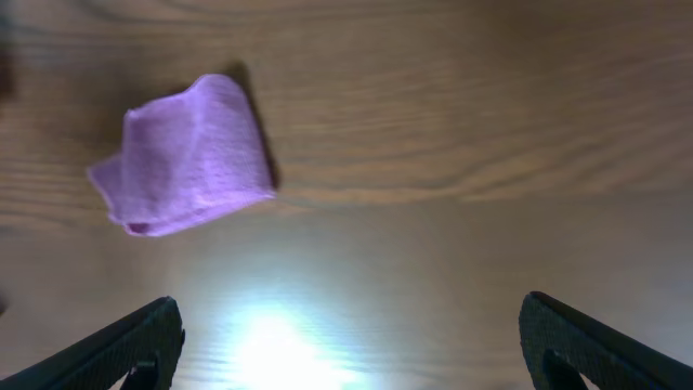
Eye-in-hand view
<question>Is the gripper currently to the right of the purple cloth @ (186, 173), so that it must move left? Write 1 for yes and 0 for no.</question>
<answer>1</answer>
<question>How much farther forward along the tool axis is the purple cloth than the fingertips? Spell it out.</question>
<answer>nine inches</answer>
